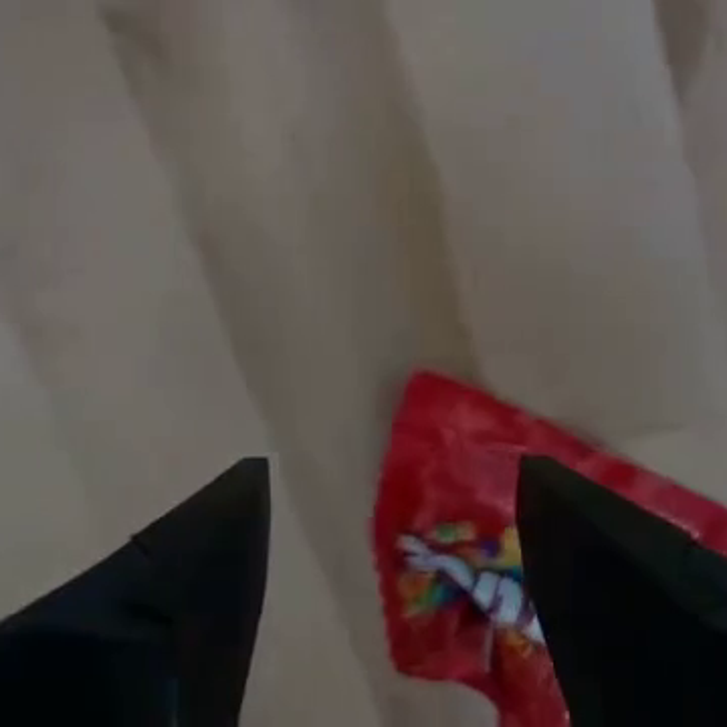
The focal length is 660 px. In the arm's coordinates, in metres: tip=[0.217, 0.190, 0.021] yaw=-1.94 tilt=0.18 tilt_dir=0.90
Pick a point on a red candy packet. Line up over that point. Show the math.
Red candy packet: at (463, 485)
Where the gripper would land: (390, 429)
Offset right in the image ~ 0.014 m
Offset up in the image ~ -0.009 m
Image right, in the arm's axes = (cos(yaw), sin(yaw)) = (cos(-1.94), sin(-1.94)) = (-0.361, -0.933)
Image up, in the arm's axes = (-sin(yaw), cos(yaw)) = (0.933, -0.361)
Move = offset right * image right + offset up * image up = 0.014 * (-0.361, -0.933) + (-0.009) * (0.933, -0.361) = (-0.013, -0.010) m
New position = tip + move = (0.217, 0.190) + (-0.013, -0.010) = (0.204, 0.180) m
Length of the move = sqrt((-0.013)**2 + (-0.010)**2) = 0.016 m
Lined up already (within 0.02 m)? 0.016 < 0.02, so yes
